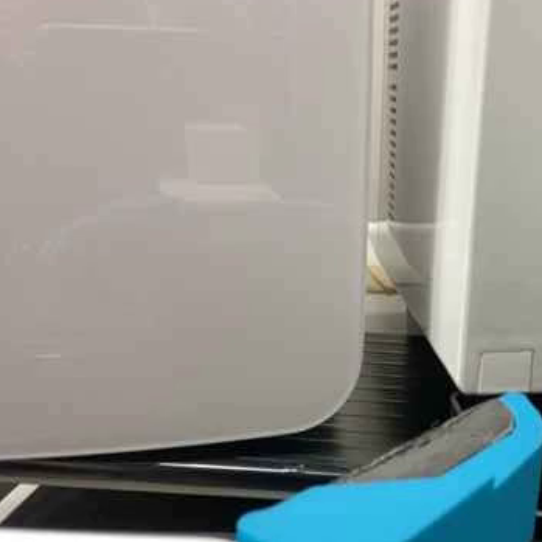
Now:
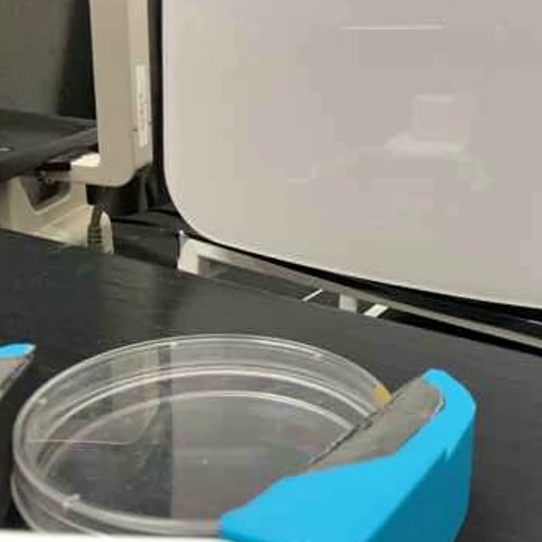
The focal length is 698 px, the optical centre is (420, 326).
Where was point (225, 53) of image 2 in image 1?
out of view
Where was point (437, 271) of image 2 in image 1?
[17, 434]
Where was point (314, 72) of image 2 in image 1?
out of view
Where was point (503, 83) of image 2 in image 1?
[26, 198]
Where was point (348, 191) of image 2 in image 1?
out of view
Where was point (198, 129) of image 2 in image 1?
out of view
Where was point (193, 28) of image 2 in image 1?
out of view
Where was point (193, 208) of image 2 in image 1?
out of view
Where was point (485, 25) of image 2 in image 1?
out of view
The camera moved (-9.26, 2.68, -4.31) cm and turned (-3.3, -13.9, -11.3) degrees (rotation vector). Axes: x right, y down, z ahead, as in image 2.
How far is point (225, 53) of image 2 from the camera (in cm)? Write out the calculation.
In image 1: out of view, so can't triangulate
Estimated depth ≈ 32.0 cm
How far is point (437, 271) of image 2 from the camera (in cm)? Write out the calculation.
In image 1: (17, 434)
Lens distortion: small
Without the rotation = (17, 434) rotated by (3.3, 13.9, 11.3) degrees = (211, 328)
Parallax in x = 211 - 437 = -226 px
Pixels from centre = 211 - 420 = -209 px
Depth = (focal length · move right - pixels from centre · move ahead) / parallax = (698 · (-9.26) - (-209) · (-4.31)) / (-226) = (-6463.48 - 900.79) / (-226) = -7364.27 / (-226) = 32.6 cm
